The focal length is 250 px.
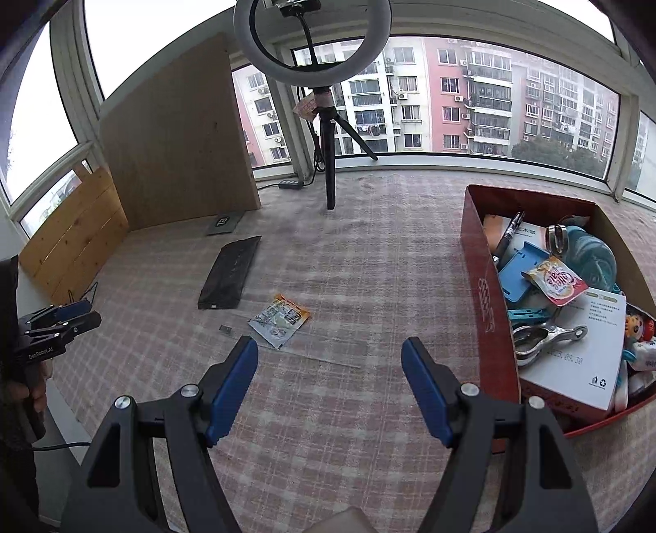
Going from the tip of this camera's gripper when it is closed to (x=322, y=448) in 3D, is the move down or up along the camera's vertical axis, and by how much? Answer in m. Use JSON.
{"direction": "down", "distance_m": 0.128}

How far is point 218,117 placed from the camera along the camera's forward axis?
0.399 metres

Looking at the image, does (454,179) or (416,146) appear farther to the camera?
(416,146)

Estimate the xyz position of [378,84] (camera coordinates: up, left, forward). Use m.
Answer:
(0.399, -0.104, 0.417)

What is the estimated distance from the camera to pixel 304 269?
14.18 inches

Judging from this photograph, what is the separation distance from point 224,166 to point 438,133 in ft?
1.558

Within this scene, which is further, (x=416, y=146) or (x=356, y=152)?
(x=356, y=152)

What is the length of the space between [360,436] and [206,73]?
24.98 inches

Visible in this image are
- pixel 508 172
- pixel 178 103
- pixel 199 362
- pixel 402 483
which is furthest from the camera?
pixel 508 172

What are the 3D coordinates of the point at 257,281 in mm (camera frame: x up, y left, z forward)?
(-12, 106, 364)

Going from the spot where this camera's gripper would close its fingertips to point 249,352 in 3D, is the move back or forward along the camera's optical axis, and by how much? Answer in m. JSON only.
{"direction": "back", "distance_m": 0.026}

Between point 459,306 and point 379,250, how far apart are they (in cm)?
14.0

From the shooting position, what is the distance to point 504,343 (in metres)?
0.153

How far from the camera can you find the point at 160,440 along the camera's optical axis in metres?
0.210

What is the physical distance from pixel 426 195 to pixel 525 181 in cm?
27.2

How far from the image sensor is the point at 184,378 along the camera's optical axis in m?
0.270

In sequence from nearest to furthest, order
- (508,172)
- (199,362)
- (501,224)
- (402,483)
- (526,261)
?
(402,483) → (526,261) → (501,224) → (199,362) → (508,172)

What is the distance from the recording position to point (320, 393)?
0.773ft

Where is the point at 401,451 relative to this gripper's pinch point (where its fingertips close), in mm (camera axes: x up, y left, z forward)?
(-125, -65, 50)

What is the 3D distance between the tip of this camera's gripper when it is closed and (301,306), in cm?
19.0

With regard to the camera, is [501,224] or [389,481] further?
[501,224]

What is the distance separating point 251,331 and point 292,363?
0.074m

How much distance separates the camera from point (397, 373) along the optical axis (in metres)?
0.234

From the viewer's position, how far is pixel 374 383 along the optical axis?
23.3cm

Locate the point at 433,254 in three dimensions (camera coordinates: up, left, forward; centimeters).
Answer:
(2.6, -14.6, 33.0)

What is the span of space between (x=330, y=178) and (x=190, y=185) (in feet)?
1.125

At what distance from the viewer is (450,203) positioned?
1.325ft
